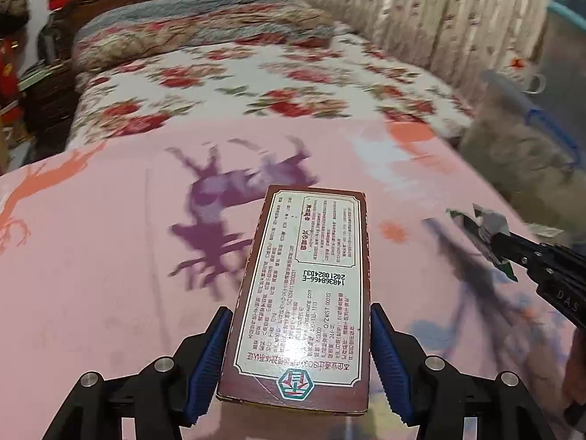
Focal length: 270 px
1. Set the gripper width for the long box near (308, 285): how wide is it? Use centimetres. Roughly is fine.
roughly 6cm
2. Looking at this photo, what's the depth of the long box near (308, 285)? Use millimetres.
I'd estimate 119mm.
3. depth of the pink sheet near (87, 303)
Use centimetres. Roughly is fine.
Looks like 16cm.
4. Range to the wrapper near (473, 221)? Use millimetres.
199mm or so.
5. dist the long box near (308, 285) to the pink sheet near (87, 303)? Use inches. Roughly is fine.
Around 7in, point to point.
